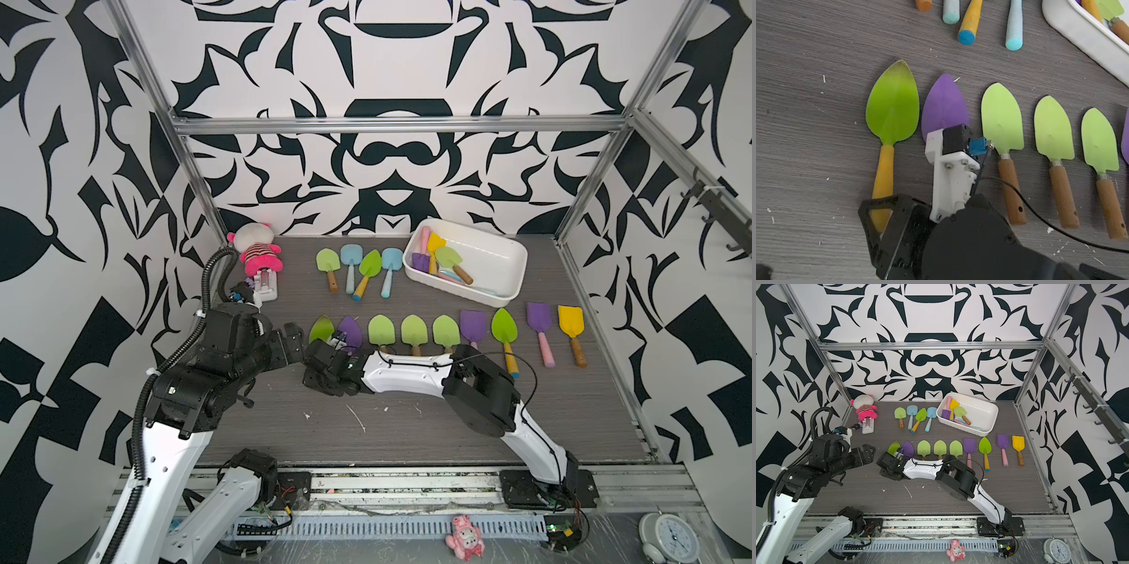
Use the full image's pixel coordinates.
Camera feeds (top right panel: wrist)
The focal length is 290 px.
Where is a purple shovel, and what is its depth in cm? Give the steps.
Pixel: (943, 102)
Opposite edges: (922, 109), (963, 97)
Size in the image = √((963 − 922)² + (109 − 97)²) = 43 px
Physical size ≈ 6.2 cm
Depth = focal length × physical size / size in the image = 290 × 6.2 / 43 = 41.8 cm
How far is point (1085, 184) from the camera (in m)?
0.449
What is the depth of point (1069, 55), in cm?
51.4
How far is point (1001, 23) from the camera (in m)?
0.488
